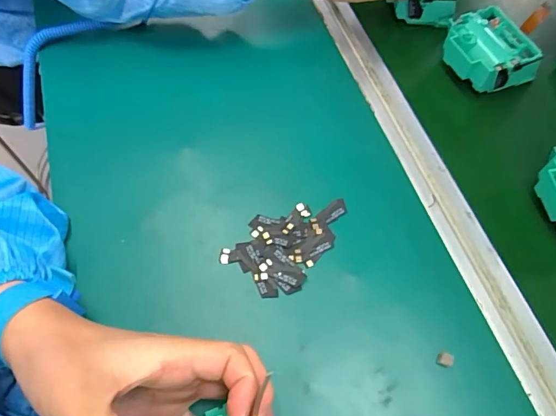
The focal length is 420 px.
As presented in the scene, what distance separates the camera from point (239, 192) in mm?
371

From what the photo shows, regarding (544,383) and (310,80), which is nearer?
(544,383)

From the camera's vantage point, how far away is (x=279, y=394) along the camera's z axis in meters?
0.29

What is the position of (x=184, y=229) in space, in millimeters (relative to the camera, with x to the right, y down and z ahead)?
(-77, 18, 347)

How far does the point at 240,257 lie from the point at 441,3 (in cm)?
34.3

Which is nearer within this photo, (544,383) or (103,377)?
(103,377)

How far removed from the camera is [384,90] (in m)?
0.42

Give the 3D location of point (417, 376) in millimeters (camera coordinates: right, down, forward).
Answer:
(97, 118, 295)

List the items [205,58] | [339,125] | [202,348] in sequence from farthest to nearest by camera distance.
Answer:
[205,58], [339,125], [202,348]

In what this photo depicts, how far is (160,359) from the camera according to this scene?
0.22 metres

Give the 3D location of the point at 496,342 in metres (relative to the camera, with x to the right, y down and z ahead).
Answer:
(0.160, 0.098, 0.313)

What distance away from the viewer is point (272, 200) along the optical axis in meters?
0.36

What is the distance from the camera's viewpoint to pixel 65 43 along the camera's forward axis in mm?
450

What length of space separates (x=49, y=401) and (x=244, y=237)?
18.6 centimetres

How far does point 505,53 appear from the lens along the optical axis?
40.8cm

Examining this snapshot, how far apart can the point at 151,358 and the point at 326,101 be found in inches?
11.90

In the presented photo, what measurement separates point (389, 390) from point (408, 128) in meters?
0.23

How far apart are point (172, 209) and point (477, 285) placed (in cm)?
25.3

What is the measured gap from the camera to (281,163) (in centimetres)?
38.7

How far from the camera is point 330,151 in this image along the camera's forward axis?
0.39 meters

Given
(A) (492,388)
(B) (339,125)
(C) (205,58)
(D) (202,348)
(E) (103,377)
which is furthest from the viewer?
(C) (205,58)

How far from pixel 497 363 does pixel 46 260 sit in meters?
0.33

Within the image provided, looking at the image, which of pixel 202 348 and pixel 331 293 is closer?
pixel 202 348
